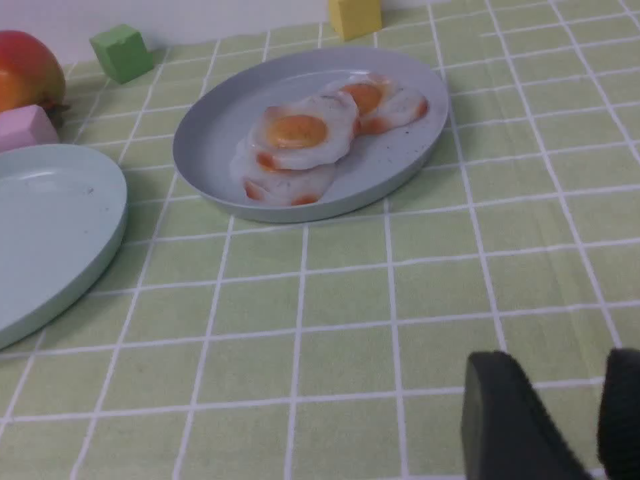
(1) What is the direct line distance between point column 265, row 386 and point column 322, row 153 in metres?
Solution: 0.158
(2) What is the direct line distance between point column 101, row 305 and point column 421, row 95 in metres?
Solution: 0.250
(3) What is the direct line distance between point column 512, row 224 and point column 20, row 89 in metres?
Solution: 0.370
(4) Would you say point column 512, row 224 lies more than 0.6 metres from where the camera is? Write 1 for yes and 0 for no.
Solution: 0
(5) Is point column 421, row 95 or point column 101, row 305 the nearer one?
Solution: point column 101, row 305
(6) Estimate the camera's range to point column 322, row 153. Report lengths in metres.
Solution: 0.378
